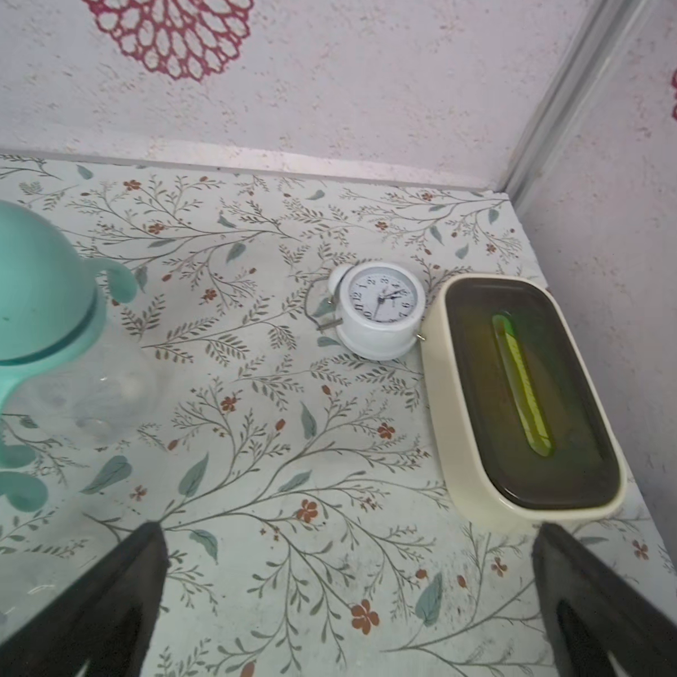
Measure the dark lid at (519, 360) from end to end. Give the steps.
True span ~ 18.4 cm
Opposite edges: (496, 278), (563, 509)
Apparent span = sqrt((563 - 496)**2 + (509 - 278)**2) = 241 px
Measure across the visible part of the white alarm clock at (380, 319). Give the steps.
True span ~ 9.2 cm
Opposite edges: (372, 261), (386, 359)
Apparent span = sqrt((386 - 372)**2 + (359 - 261)**2) = 99 px
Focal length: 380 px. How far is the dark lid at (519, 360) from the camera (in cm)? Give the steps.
Depth = focal length * true span / apparent span = 380 * 18.4 / 241 = 29.0 cm
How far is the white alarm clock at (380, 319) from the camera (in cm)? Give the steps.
Depth = focal length * true span / apparent span = 380 * 9.2 / 99 = 35.3 cm
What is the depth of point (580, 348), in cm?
45.9
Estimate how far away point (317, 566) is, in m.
0.273
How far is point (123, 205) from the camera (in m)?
0.433
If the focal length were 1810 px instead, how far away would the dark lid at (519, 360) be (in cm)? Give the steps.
Depth = focal length * true span / apparent span = 1810 * 18.4 / 241 = 138.2 cm
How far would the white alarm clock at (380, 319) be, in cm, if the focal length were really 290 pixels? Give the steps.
Depth = focal length * true span / apparent span = 290 * 9.2 / 99 = 26.9 cm
